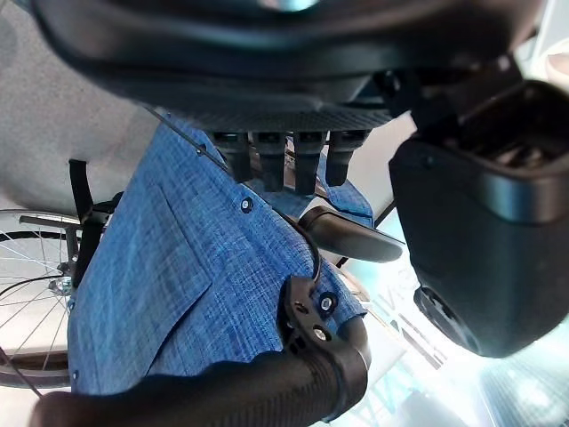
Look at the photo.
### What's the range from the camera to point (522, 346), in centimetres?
I'd estimate 6.7 centimetres.

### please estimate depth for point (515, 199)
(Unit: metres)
Around 0.048 metres.

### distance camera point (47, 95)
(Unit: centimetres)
Looks like 58.0 centimetres.

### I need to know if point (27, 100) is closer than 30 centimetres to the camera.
no

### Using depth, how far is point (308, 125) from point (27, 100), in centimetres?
78.5 centimetres

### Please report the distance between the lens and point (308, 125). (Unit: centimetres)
It's about 7.9 centimetres away.

